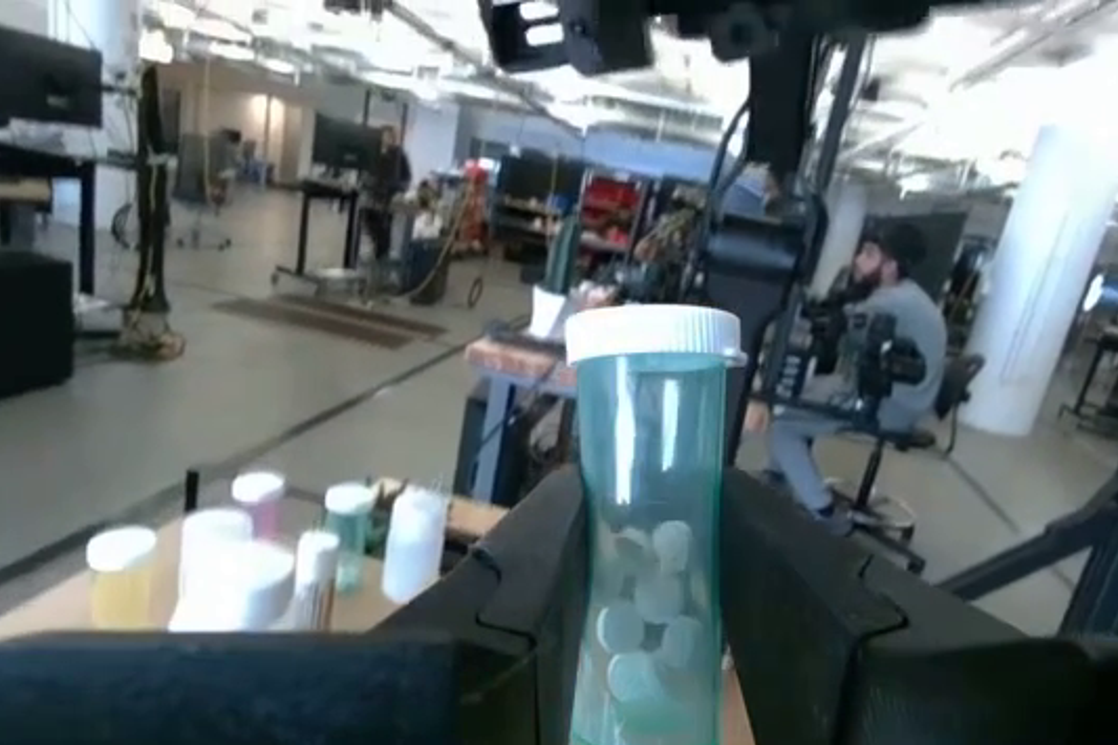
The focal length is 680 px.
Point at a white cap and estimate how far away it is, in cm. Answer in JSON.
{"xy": [632, 328], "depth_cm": 9.3}
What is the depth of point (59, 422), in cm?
262.0
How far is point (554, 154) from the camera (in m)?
4.95
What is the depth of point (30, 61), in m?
3.33
